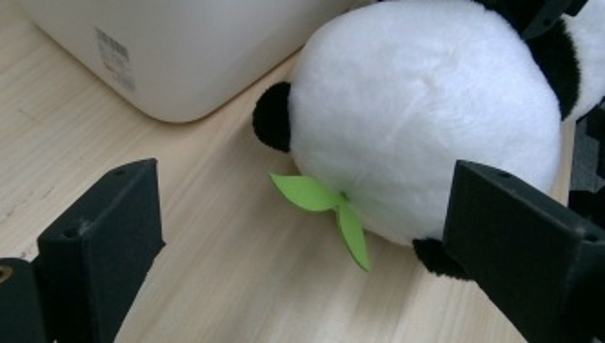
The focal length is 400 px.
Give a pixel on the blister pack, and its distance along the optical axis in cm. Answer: I don't see a blister pack.
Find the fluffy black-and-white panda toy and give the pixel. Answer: (431, 111)
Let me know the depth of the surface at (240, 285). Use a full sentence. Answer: From the look of it, the surface at (240, 285) is 20.7cm from the camera.
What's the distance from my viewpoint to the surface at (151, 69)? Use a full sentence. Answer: Measured from the camera, the surface at (151, 69) is 19.7cm away.
